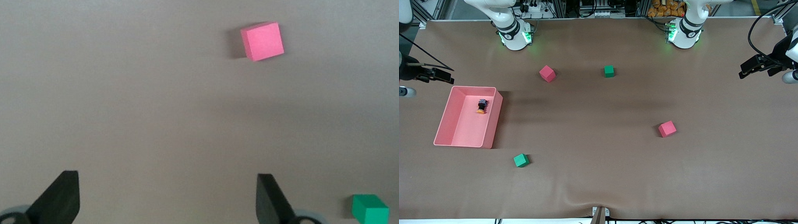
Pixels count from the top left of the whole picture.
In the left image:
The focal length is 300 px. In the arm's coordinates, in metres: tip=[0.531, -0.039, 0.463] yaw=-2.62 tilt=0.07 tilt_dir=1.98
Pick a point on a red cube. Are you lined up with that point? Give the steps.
Red cube: at (261, 41)
Spot straight below the gripper: (183, 70)
Gap right in the image ≈ 0.147 m
Gap up in the image ≈ 0.061 m
Image right, in the arm's axes = (cos(yaw), sin(yaw)) = (cos(-2.62), sin(-2.62)) = (-0.867, -0.498)
Image up, in the arm's axes = (-sin(yaw), cos(yaw)) = (0.498, -0.867)
Move = gap right × image right + gap up × image up = 0.147 × (-0.867, -0.498) + 0.061 × (0.498, -0.867) = (-0.097, -0.126) m
New position = tip + move = (0.531, -0.039) + (-0.097, -0.126) = (0.434, -0.165) m
Length of the move = √((-0.097)² + (-0.126)²) = 0.159 m
Lined up (within 0.02 m)? 0.159 ≥ 0.02, so no
